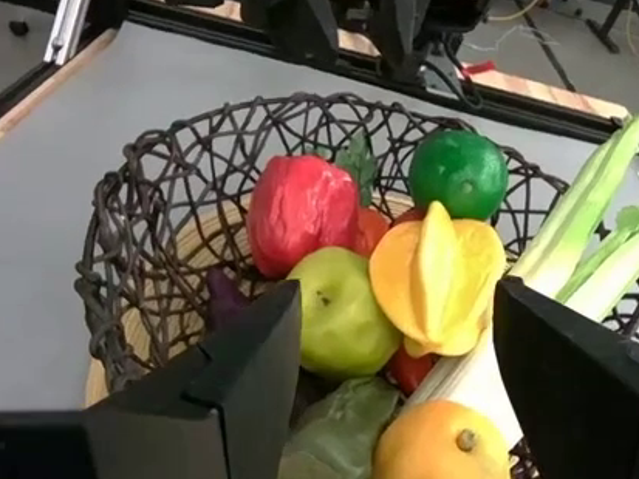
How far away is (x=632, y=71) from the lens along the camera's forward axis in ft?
11.22

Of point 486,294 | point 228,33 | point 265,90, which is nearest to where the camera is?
point 486,294

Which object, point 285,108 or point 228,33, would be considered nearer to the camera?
point 285,108

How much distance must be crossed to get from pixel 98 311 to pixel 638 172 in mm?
658

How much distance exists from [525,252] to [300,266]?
137mm

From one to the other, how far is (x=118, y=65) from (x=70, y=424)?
0.58 m

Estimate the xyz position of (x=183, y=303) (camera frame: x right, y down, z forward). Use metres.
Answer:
(-0.083, 0.039, 0.320)

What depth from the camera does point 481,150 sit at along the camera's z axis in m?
0.31

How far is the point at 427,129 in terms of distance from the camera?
0.40 metres

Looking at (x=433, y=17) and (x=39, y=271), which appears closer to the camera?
(x=433, y=17)

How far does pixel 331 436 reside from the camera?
7.13 inches

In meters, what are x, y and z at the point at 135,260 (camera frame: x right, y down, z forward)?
(-0.094, 0.010, 0.269)

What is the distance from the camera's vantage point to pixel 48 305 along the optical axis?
0.33 metres

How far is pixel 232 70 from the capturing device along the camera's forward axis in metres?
0.58

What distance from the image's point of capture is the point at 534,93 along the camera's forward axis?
2.366ft

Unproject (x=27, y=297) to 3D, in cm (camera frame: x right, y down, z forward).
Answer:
(-18.1, 3.6, 32.8)

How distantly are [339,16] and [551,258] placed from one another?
18.7 centimetres

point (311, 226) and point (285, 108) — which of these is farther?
point (285, 108)

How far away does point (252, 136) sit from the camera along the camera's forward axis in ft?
1.17

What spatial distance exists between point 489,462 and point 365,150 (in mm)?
256

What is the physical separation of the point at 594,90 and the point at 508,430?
3.39m

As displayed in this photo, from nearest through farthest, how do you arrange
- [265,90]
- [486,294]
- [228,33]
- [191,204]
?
[486,294]
[191,204]
[265,90]
[228,33]

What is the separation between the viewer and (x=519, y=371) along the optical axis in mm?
90
